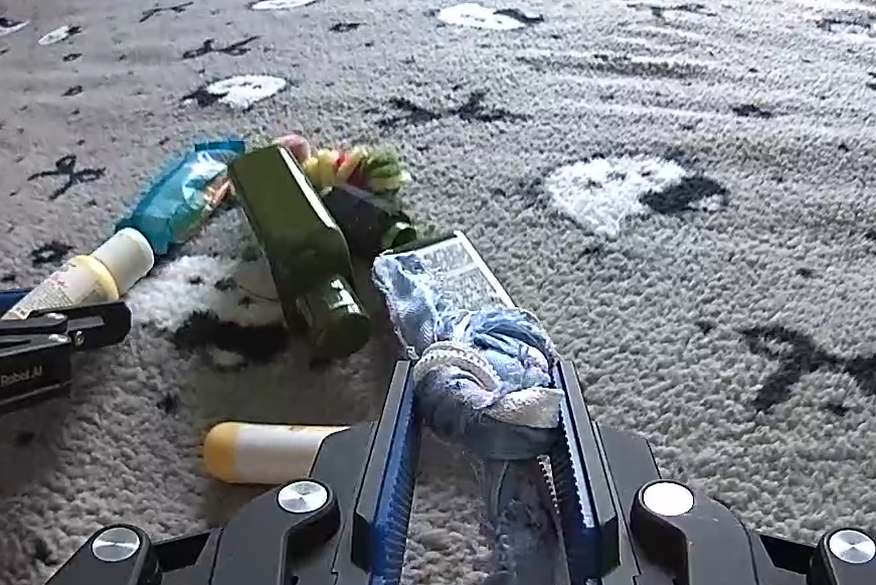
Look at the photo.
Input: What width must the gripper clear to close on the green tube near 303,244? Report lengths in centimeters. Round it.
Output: 3 centimeters
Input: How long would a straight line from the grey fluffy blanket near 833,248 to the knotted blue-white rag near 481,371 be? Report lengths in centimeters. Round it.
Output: 24 centimeters
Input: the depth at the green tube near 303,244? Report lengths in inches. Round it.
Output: 9 inches
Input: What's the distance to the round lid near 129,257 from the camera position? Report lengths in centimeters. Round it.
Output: 26 centimeters
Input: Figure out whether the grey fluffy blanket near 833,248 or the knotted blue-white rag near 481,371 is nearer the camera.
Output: The knotted blue-white rag
